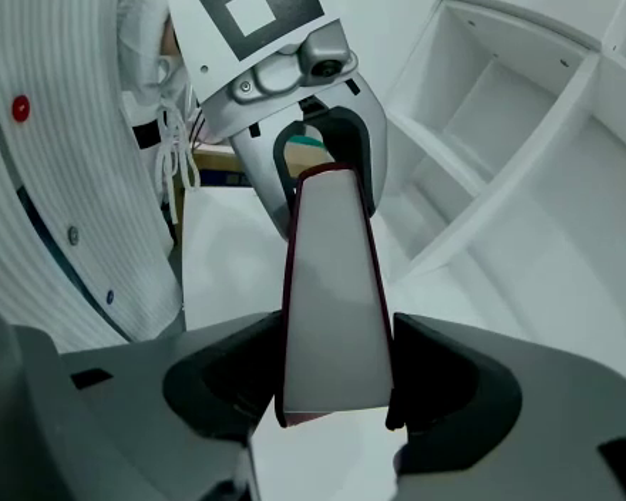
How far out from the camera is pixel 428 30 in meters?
0.224

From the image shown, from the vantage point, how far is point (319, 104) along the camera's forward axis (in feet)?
0.418

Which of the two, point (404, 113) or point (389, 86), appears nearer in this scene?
point (389, 86)

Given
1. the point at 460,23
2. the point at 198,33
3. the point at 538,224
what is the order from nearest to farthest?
the point at 198,33, the point at 460,23, the point at 538,224

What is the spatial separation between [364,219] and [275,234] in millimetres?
322

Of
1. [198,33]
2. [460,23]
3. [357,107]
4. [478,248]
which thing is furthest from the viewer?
[478,248]

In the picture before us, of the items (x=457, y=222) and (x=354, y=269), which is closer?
(x=354, y=269)

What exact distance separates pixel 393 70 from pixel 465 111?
245 millimetres

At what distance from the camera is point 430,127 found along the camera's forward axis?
42.9cm

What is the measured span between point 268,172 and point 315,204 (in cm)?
3.7

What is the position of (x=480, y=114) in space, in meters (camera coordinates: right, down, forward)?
(0.399, -0.314, 0.356)

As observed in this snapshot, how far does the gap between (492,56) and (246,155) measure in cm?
57.6

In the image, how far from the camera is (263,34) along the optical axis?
74 mm

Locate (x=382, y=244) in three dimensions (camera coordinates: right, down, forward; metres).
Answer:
(0.162, -0.012, 0.491)

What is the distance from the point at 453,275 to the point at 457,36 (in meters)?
0.566

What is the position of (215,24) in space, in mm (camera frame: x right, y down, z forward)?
(-52, -104, 66)

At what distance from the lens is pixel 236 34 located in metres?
0.071

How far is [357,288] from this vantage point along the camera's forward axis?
4.02 inches

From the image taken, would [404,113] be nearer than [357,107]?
No

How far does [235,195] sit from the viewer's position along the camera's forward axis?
44.2 centimetres

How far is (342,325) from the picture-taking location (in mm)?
95

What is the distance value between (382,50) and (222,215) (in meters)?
0.432

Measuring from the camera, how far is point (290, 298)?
10.7 cm
